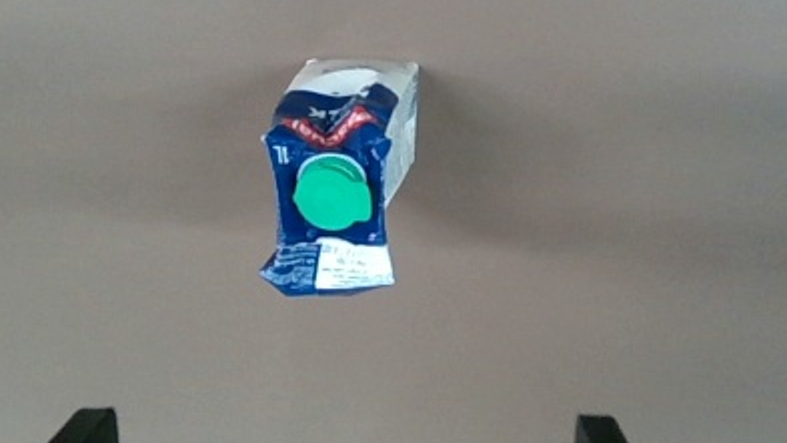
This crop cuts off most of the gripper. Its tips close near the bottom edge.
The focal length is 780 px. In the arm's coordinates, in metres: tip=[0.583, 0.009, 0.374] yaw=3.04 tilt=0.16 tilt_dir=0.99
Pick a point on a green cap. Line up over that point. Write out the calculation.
Green cap: at (331, 193)
Going straight down, the gripper lands at: (424, 99)
Offset right in the picture ≈ -0.034 m
Offset up in the picture ≈ -0.009 m
Picture right, in the arm's axes = (cos(yaw), sin(yaw)) = (cos(3.04), sin(3.04)) = (-0.995, 0.101)
Picture up, in the arm's axes = (-sin(yaw), cos(yaw)) = (-0.101, -0.995)
Move = offset right × picture right + offset up × picture up = -0.034 × (-0.995, 0.101) + (-0.009) × (-0.101, -0.995) = (0.035, 0.006) m
New position = tip + move = (0.583, 0.009) + (0.035, 0.006) = (0.618, 0.015) m
Distance to move = √(0.035² + 0.006²) = 0.036 m
Already lined up (within 0.02 m)? 0.036 ≥ 0.02, so no
